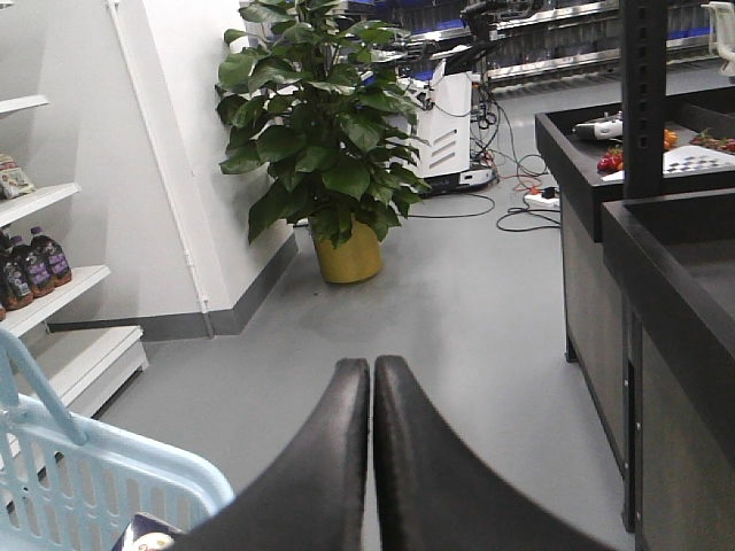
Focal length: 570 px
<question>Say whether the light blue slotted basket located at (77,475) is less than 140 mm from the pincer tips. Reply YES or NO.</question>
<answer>NO</answer>
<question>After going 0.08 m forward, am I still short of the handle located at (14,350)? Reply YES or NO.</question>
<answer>YES</answer>
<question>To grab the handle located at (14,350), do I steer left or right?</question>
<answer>left</answer>
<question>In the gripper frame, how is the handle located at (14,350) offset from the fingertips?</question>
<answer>199 mm to the left; 96 mm down; 181 mm forward</answer>
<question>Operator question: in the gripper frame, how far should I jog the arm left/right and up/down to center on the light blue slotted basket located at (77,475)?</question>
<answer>177 mm to the left; 181 mm down</answer>
